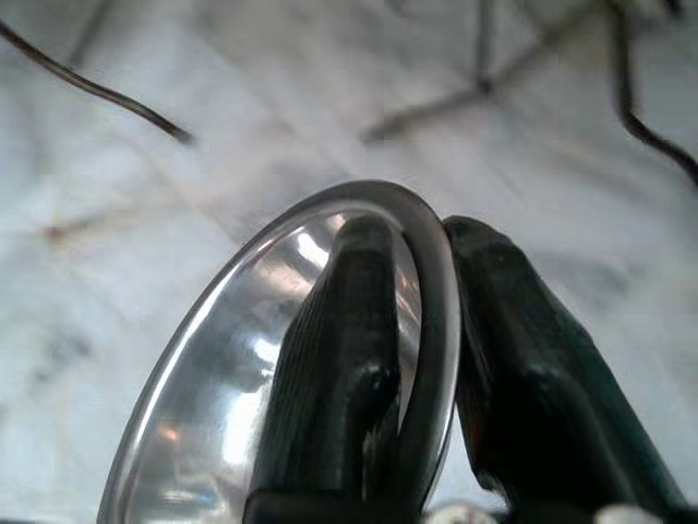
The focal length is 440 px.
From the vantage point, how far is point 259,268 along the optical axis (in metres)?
0.17

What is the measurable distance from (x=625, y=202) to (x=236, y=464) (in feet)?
3.06

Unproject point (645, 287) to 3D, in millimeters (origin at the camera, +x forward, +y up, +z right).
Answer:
(827, -62, 565)

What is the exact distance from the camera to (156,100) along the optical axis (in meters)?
0.97

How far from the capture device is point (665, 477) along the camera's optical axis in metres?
0.06

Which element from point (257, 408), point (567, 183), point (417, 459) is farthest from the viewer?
point (567, 183)

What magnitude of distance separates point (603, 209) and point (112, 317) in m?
0.96

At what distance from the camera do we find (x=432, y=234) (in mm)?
91

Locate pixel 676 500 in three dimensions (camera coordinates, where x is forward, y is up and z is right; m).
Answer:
(0.059, -0.033, 0.044)

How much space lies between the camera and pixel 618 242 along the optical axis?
2.769 ft

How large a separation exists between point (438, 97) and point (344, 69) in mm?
220

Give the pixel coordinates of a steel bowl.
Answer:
[268, 372]

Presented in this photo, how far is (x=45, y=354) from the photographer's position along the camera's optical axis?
0.80 meters

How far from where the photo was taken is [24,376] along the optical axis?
785mm

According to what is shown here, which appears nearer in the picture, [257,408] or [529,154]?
[257,408]

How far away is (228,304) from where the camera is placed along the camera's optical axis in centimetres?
17.7

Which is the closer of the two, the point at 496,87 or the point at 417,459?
the point at 417,459

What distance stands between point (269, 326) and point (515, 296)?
124 mm
